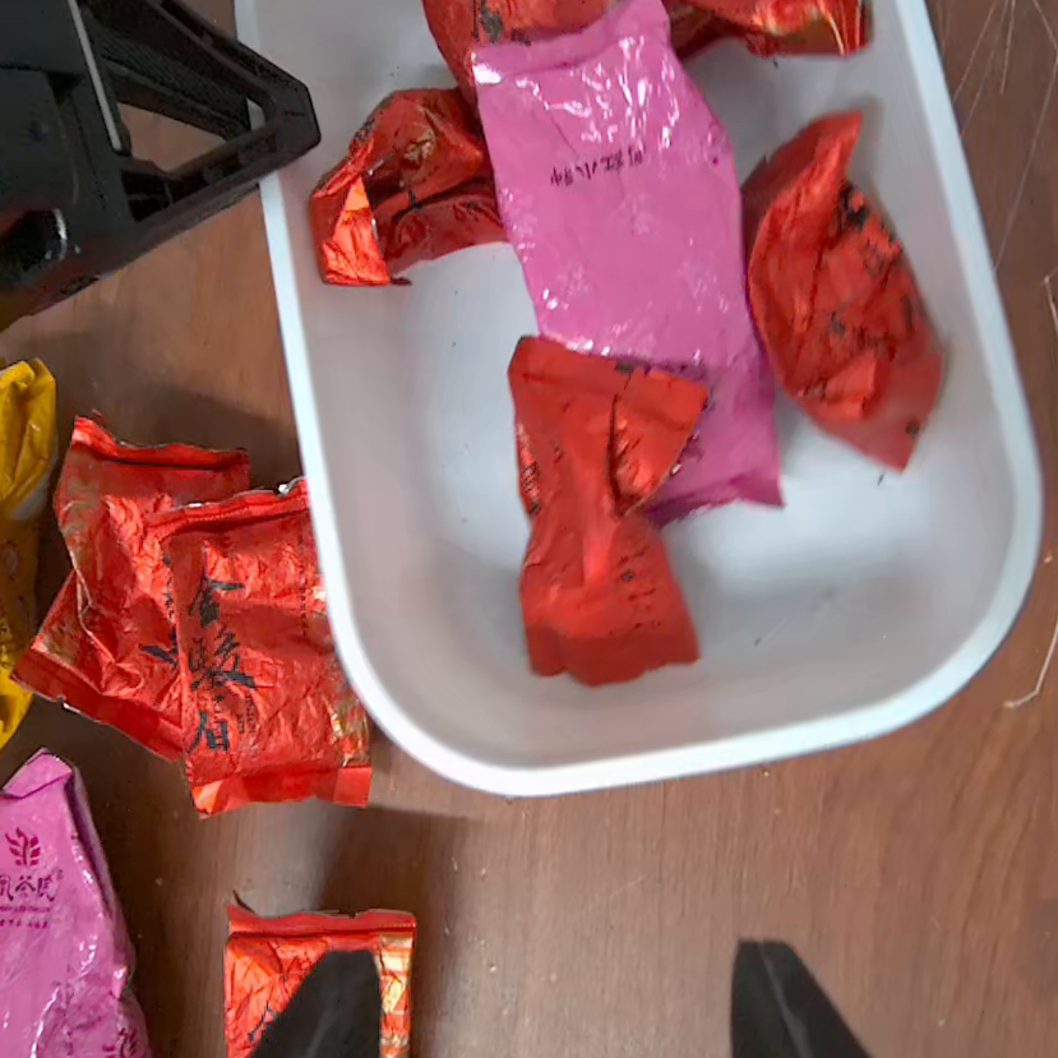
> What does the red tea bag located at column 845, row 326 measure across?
0.040m
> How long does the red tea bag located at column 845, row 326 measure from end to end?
0.087m
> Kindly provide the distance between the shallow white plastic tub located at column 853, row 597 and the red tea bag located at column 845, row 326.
0.073m
